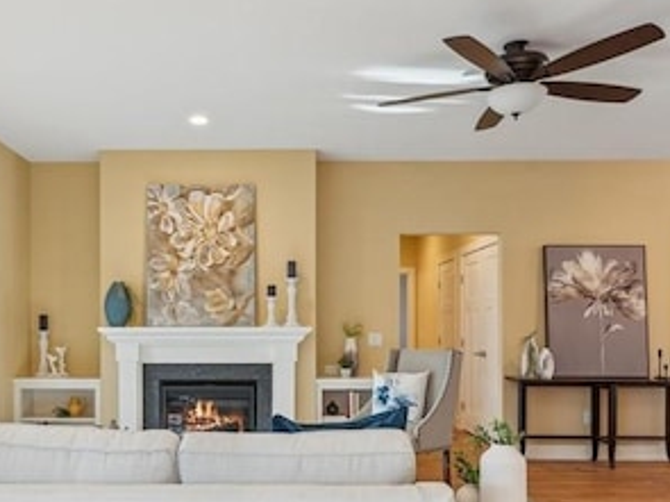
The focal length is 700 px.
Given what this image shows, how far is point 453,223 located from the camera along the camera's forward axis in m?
6.39

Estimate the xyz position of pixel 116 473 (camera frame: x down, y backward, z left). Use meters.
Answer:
(0.58, -1.72, 0.56)

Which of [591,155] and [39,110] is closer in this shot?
[39,110]

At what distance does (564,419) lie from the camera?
6.28 m

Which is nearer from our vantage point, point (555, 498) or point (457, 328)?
point (555, 498)

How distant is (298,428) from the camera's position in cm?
224

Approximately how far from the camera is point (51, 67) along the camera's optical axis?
3933 millimetres

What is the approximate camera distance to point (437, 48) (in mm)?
3829

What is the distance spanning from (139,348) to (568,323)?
12.1ft

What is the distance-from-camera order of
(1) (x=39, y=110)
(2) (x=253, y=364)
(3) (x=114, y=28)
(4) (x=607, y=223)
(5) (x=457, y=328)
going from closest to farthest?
(3) (x=114, y=28) → (1) (x=39, y=110) → (2) (x=253, y=364) → (4) (x=607, y=223) → (5) (x=457, y=328)

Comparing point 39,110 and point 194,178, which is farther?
point 194,178

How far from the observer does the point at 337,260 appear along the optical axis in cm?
626

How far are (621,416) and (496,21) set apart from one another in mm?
4133

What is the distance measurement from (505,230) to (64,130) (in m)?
3.77

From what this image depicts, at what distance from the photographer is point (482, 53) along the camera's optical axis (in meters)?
3.42

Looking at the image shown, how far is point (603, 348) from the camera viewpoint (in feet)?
20.6

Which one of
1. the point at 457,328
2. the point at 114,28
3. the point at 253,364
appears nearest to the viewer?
the point at 114,28

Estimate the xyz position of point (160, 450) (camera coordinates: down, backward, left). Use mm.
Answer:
(522, -1756, 458)

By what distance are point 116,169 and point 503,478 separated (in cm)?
461

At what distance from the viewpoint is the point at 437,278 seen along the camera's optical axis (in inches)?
344

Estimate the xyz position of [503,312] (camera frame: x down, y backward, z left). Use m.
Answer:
(0.57, -6.43, -1.48)

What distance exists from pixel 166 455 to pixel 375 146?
4.33m

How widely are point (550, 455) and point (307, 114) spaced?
366cm
